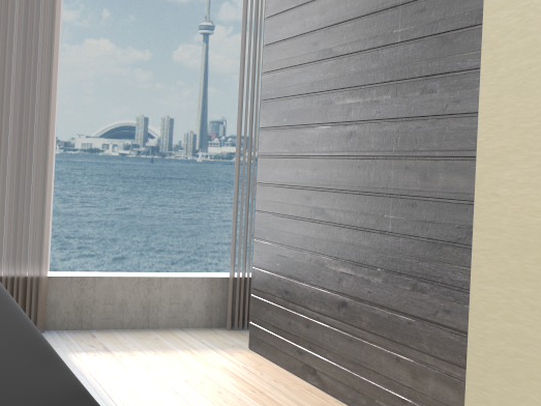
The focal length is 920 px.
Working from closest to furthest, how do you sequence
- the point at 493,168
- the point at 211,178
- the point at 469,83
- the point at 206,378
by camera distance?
the point at 493,168
the point at 469,83
the point at 206,378
the point at 211,178

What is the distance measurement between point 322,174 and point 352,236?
1.16 feet

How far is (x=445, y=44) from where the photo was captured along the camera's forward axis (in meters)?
2.77

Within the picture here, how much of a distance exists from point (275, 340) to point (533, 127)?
3043 millimetres

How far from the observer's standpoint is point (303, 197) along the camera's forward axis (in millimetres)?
3717

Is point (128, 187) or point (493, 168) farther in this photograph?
point (128, 187)

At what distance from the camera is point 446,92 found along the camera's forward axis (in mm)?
2756

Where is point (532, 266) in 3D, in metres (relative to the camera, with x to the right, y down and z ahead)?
(0.28, 0.07, 0.98)

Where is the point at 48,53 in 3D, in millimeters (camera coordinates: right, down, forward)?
(-1051, -706, 4297)

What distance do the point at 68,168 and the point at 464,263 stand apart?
109 ft

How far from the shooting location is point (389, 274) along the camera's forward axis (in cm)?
305

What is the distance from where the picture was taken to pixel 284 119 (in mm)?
3924

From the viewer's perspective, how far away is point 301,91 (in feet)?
12.4

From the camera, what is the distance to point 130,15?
112 ft

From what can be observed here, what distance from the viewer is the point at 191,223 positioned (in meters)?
34.2

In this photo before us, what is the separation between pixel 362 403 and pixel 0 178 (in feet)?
6.71

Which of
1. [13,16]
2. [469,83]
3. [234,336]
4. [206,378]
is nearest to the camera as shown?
[469,83]

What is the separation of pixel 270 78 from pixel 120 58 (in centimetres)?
3121

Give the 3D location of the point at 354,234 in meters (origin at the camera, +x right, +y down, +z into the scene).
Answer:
(0.30, 0.11, 3.29)

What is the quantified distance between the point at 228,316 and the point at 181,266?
29.8 m

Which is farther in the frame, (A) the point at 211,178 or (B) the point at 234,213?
(A) the point at 211,178

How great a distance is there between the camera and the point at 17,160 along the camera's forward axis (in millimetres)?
4268

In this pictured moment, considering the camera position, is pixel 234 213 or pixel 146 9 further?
pixel 146 9
